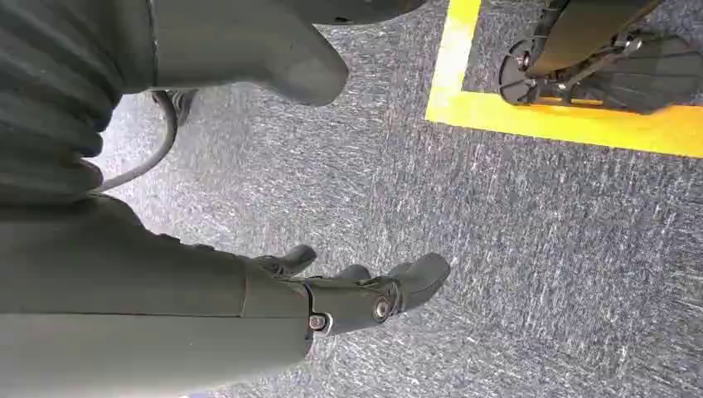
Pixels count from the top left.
Give me the range from the camera to pixel [591, 31]. Give it in cm. Just the number.
28.1
In this picture, how far from the camera is pixel [284, 146] (cm)? Just the number.
93.4
What's the depth of pixel [392, 323] in this frame (cm)? Just the number.
71.4
